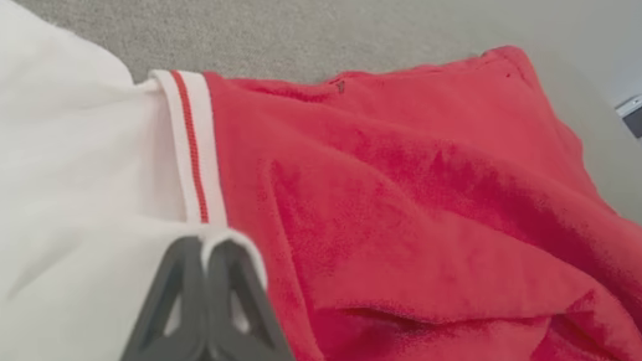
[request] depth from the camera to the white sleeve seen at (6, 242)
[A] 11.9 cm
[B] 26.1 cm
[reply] A
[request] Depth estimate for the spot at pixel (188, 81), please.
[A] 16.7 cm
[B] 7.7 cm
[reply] A
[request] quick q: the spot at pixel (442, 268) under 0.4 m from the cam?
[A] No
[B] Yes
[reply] B
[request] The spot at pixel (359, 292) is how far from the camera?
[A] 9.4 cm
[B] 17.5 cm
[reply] B
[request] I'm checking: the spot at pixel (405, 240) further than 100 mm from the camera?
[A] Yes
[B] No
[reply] A
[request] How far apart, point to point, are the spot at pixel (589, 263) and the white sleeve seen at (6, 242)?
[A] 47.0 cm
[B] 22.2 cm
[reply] B
